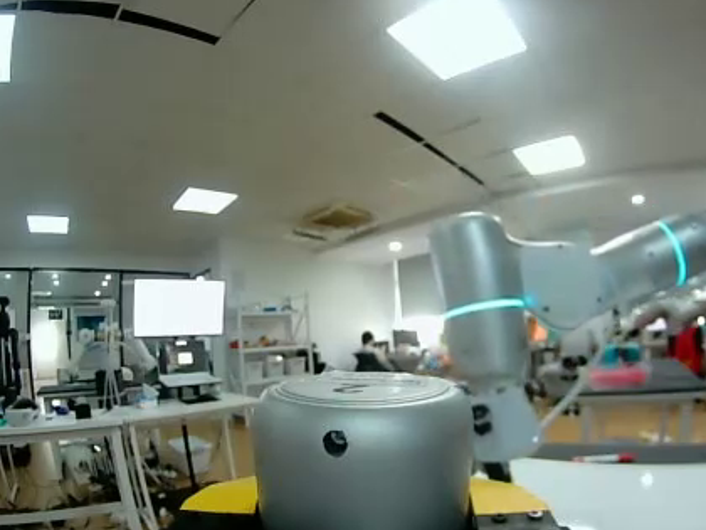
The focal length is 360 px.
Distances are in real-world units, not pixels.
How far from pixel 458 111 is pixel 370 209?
2169 millimetres

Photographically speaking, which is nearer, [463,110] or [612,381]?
[612,381]

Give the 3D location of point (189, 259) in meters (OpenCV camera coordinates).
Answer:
(-2.730, -0.168, 5.533)

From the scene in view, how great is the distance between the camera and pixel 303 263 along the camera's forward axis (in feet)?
18.604

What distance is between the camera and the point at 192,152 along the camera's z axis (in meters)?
2.728

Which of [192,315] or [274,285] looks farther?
[274,285]

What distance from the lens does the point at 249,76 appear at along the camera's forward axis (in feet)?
6.449

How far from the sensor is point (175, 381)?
1848 mm

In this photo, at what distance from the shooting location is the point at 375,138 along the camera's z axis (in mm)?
2861

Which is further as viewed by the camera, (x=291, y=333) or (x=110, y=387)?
(x=291, y=333)

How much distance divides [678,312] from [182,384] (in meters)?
2.592

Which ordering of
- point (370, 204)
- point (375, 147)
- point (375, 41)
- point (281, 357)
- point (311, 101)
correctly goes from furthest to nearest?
point (281, 357) > point (370, 204) > point (375, 147) > point (311, 101) > point (375, 41)

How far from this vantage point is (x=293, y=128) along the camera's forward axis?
103.24 inches

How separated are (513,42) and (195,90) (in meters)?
1.928

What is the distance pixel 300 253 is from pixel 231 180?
2446mm

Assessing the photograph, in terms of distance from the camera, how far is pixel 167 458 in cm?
227.9

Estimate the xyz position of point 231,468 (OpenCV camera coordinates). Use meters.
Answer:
(-0.848, 1.328, 2.010)

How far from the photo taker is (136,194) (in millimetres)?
3239

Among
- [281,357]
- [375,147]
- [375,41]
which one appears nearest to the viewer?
[375,41]

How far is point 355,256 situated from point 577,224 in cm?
359.9

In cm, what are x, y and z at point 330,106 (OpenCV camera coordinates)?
(-17.0, -114.6, 238.9)

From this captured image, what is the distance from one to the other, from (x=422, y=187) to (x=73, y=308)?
5.142 m

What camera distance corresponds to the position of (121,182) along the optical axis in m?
2.912
